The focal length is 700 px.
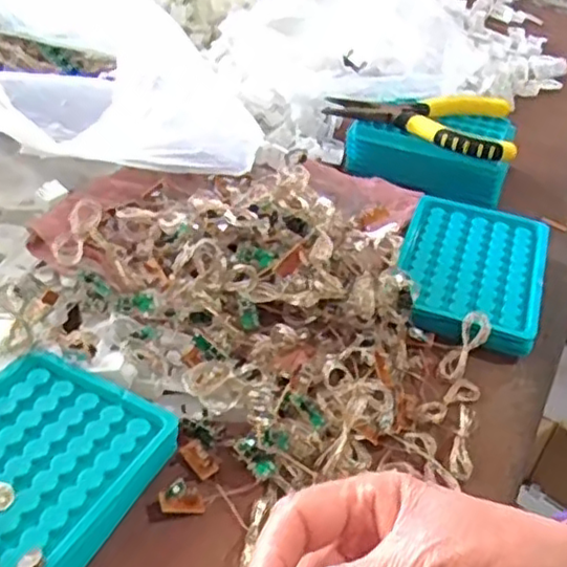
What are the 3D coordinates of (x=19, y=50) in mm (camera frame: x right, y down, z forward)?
(-196, -173, 522)

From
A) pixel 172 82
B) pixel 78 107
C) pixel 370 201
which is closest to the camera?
pixel 78 107

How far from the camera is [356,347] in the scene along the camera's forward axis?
40.9 centimetres

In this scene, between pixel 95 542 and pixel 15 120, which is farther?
pixel 15 120

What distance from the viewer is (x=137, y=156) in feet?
1.259

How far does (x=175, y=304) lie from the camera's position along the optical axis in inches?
15.58

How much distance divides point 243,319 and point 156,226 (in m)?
0.080

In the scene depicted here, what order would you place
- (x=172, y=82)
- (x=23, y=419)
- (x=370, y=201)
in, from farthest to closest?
(x=370, y=201)
(x=172, y=82)
(x=23, y=419)

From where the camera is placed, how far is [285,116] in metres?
0.628

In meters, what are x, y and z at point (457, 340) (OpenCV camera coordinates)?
(0.108, 0.035, 0.434)

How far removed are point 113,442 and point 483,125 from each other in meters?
0.427

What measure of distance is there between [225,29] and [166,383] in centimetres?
42.3

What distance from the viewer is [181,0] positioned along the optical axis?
780mm

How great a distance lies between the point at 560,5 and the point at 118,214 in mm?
859

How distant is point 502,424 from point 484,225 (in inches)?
6.75

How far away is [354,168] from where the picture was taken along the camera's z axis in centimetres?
59.1

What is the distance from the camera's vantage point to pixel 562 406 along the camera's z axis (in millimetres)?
1355

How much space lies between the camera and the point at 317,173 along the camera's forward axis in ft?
1.877

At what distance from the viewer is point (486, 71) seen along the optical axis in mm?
736

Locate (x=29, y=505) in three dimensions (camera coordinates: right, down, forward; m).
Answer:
(-0.109, 0.096, 0.302)

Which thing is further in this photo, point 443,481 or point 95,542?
point 443,481

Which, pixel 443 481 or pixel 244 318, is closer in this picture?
pixel 443 481

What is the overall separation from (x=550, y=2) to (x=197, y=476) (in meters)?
0.946
